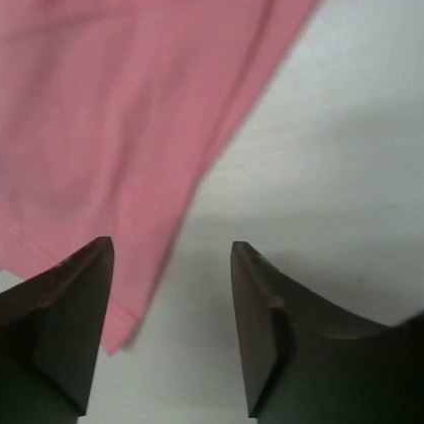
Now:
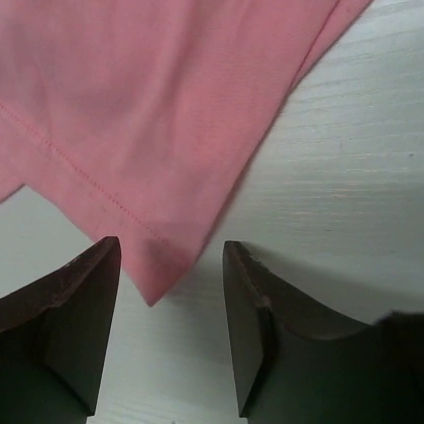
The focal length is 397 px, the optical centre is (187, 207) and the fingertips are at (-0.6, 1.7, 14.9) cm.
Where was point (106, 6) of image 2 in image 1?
[63, 136]
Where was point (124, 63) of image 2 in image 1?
[78, 173]
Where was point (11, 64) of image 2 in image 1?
out of view
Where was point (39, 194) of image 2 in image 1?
[14, 274]
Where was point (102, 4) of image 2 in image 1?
[60, 134]
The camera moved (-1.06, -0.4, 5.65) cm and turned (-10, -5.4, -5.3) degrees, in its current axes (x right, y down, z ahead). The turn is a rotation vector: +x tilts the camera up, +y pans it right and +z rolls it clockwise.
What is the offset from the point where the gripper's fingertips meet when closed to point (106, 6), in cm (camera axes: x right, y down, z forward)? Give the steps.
In image 1: (63, 136)
Lens distortion: small
Without the rotation = (63, 136) rotated by (10, 5.4, 5.3) degrees = (108, 54)
Shift in y = 54 - 6 = 48 px
Pixels from centre = 54 - 207 = -153 px
Depth = (focal length × move down - pixels from centre × move ahead) / shift = (397 × (-0.4) - (-153) × 5.65) / 48 = (-158.8 - (-864.45)) / 48 = 705.65 / 48 = 14.7 cm
Right of the camera = (x - centre x) × depth / focal length = (106 - 187) × 14.7 / 397 = -3.0 cm
Down from the camera = (y - centre y) × depth / focal length = (6 - 207) × 14.7 / 397 = -7.4 cm
Offset = (right, down, depth) - fingertips = (-3.0, -7.4, 14.7) - (-0.6, 1.7, 14.9) = (-2.4, -9.1, -0.2) cm
Between the fingers? no
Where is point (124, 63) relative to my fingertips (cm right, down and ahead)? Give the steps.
In image 1: (78, 173)
Lens distortion: small
Without the rotation = (78, 173) rotated by (10, 5.4, 5.3) degrees = (121, 94)
Shift in y = 94 - 63 = 31 px
Pixels from centre = 94 - 207 = -113 px
Depth = (focal length × move down - pixels from centre × move ahead) / shift = (397 × (-0.4) - (-113) × 5.65) / 31 = (-158.8 - (-638.45)) / 31 = 479.65 / 31 = 15.5 cm
Right of the camera = (x - centre x) × depth / focal length = (124 - 187) × 15.5 / 397 = -2.5 cm
Down from the camera = (y - centre y) × depth / focal length = (63 - 207) × 15.5 / 397 = -5.6 cm
Offset = (right, down, depth) - fingertips = (-2.5, -5.6, 15.5) - (-0.6, 1.7, 14.9) = (-1.9, -7.3, 0.6) cm
Between the fingers? no
